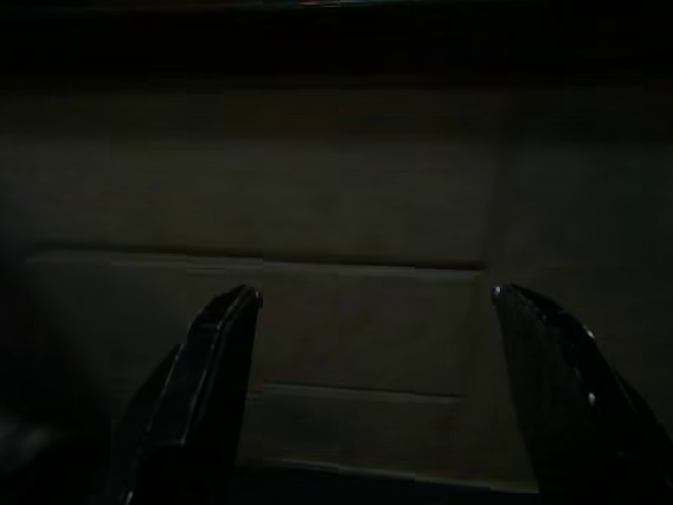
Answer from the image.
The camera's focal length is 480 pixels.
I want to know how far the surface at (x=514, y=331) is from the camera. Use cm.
10.0 cm
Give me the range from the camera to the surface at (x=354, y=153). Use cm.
35.8 cm
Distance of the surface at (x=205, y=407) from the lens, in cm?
7.2 cm
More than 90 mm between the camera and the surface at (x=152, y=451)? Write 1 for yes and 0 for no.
0
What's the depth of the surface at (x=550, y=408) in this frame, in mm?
84 mm
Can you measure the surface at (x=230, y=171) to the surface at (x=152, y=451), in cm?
33.3 cm
